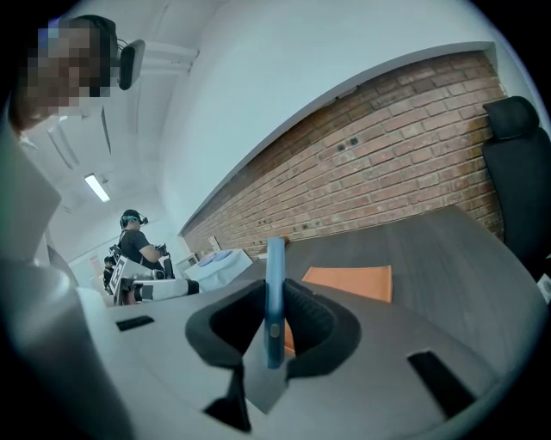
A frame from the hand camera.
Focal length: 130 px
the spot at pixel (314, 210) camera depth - 74.7 centimetres.
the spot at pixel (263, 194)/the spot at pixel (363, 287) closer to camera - The spot at pixel (363, 287).
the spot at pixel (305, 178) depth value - 71.1 centimetres.
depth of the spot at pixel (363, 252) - 45.0 centimetres.
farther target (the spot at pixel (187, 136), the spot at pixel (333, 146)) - The spot at pixel (187, 136).
